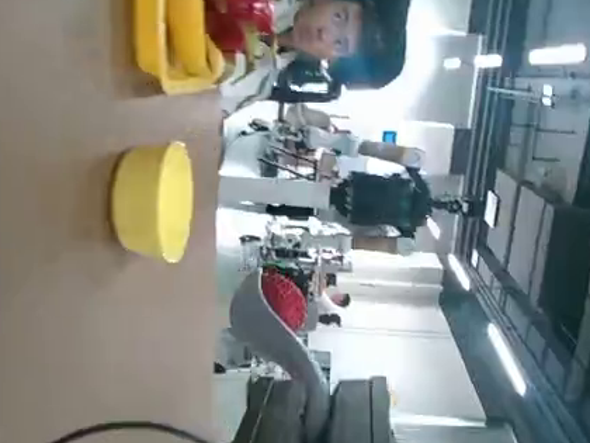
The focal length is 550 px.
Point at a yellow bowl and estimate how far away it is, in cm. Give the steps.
Pixel: (153, 201)
Opposite edges: (151, 145), (151, 256)
Span in the image = 256 - 145 = 111 px
Physical span ~ 10.2 cm
Depth = focal length * physical span / span in the image = 550 * 10.2 / 111 = 50.5 cm
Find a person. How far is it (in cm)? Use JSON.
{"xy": [346, 23], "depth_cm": 142.3}
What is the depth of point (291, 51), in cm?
149.6
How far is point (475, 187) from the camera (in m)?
6.994
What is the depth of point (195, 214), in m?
0.795
